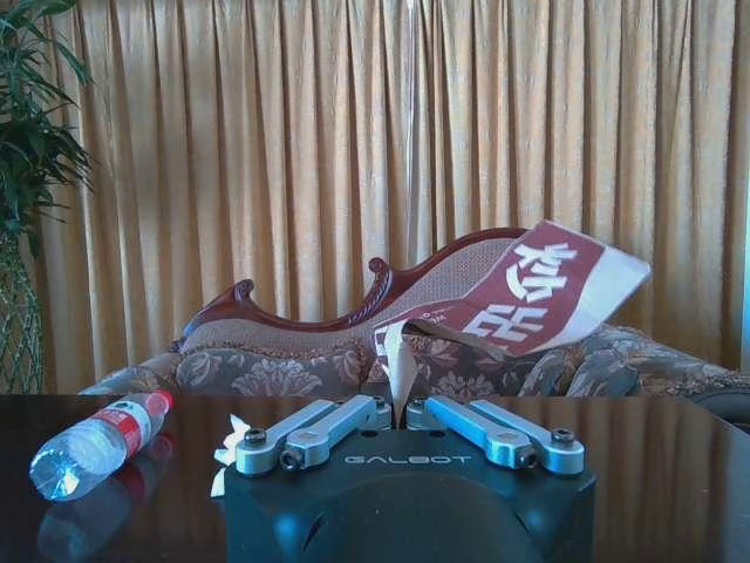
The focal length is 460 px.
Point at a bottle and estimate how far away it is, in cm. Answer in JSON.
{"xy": [87, 452], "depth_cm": 44.5}
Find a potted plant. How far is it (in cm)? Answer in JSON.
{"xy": [42, 158], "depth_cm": 191.2}
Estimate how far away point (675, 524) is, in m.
0.391
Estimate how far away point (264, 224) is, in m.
2.455
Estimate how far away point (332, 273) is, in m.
2.455
